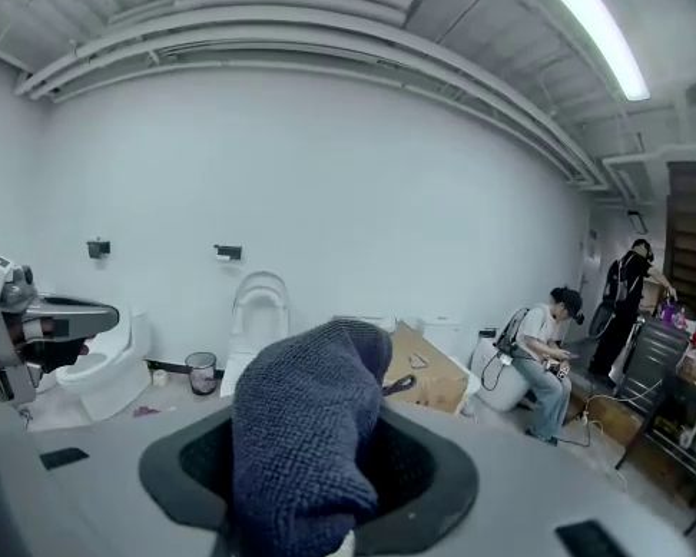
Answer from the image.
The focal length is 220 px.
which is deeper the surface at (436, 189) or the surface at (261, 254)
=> the surface at (436, 189)
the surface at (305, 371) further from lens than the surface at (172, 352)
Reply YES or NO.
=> NO
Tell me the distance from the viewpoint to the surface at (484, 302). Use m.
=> 1.95 m
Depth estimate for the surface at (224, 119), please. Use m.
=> 1.15 m
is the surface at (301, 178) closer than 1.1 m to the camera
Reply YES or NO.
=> NO
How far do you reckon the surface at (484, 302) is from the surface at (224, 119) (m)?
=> 2.63 m
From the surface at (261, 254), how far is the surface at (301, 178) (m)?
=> 0.58 m
